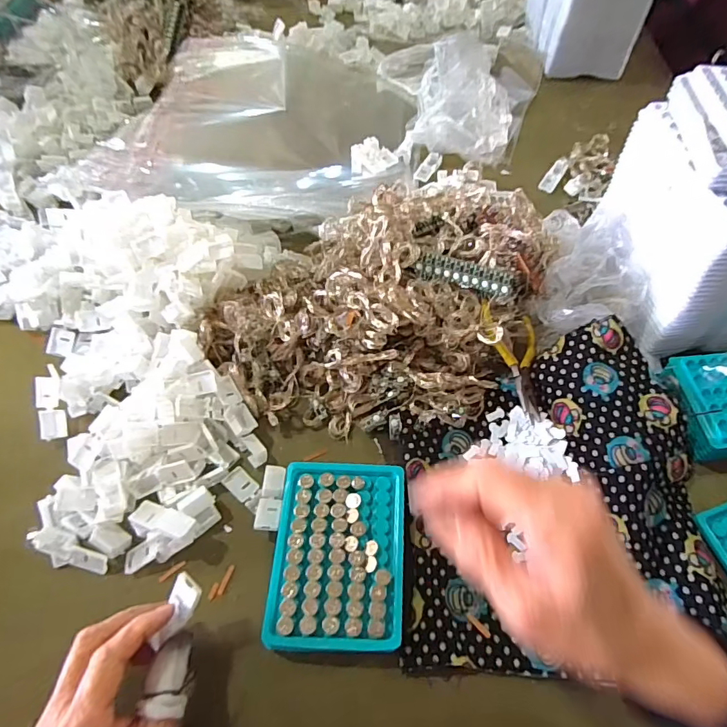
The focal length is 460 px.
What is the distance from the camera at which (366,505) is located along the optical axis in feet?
1.18

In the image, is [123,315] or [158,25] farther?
[158,25]

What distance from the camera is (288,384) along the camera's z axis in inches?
17.49

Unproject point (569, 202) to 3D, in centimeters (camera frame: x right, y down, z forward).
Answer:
(26.7, -20.7, 59.5)

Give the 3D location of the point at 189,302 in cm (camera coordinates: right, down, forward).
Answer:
(-16.8, -5.8, 46.8)

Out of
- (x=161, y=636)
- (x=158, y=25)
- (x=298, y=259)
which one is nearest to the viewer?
(x=161, y=636)

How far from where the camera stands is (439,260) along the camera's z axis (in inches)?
17.38

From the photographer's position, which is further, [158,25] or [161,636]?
[158,25]

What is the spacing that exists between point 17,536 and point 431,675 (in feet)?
1.13

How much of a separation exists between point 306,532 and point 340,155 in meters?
0.51

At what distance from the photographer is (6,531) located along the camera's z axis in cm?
38.6

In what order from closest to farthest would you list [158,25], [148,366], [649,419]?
[649,419] → [148,366] → [158,25]

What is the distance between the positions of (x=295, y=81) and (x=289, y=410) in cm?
52.2

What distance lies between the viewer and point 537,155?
0.66 meters

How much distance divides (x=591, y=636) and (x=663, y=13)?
1403 mm

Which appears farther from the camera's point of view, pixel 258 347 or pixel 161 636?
pixel 258 347

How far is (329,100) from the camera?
0.69 metres

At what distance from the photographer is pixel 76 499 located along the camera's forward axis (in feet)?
1.24

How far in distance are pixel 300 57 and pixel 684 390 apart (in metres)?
0.69

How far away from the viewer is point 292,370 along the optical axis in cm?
45.0

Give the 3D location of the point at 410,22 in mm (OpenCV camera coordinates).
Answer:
(85, -590, 844)

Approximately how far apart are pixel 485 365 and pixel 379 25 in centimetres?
70.3

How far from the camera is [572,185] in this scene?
2.001 feet
